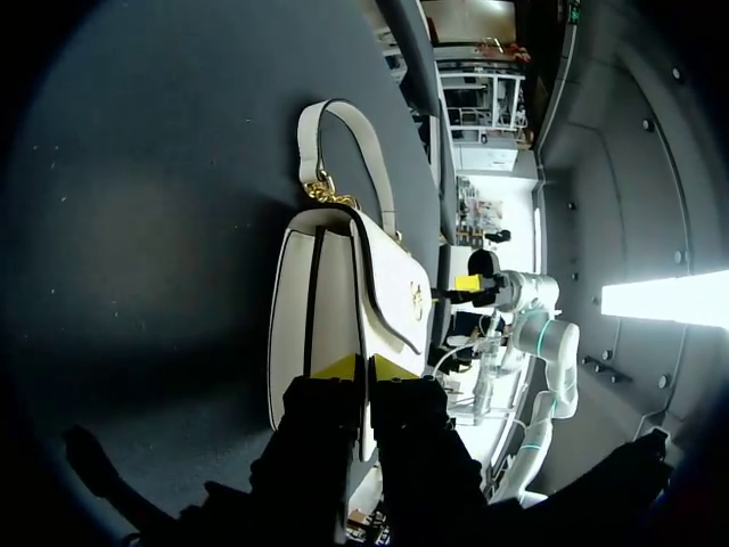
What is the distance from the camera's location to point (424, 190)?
0.560 m

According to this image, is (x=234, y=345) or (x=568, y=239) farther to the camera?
(x=568, y=239)

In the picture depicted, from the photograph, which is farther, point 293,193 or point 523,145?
point 523,145

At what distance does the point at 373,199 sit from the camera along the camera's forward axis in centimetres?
25.4

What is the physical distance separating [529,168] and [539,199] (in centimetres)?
75.0

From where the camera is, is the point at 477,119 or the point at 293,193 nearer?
the point at 293,193

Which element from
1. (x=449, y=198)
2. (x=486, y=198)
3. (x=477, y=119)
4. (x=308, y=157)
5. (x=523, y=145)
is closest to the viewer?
(x=308, y=157)

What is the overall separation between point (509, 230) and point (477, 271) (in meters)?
5.271

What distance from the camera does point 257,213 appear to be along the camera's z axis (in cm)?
11.4

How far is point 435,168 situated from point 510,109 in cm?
314.0

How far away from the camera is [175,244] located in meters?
0.073

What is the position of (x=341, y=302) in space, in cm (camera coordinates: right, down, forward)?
(-1.1, 1.5, 11.2)

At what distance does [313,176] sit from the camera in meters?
0.136

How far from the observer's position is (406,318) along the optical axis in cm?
14.9

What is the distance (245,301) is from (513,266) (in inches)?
220.86

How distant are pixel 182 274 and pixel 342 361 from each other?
0.253 ft

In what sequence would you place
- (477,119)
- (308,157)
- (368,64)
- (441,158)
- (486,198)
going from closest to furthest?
(308,157)
(368,64)
(441,158)
(477,119)
(486,198)

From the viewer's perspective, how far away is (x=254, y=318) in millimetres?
116

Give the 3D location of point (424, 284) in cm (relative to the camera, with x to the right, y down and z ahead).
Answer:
(5.4, 1.2, 21.4)

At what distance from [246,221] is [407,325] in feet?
0.370

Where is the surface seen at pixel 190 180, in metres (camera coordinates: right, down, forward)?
(-0.071, -0.037, 0.075)

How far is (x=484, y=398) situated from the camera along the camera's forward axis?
169.6 cm

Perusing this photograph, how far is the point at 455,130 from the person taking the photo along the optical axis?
3502mm
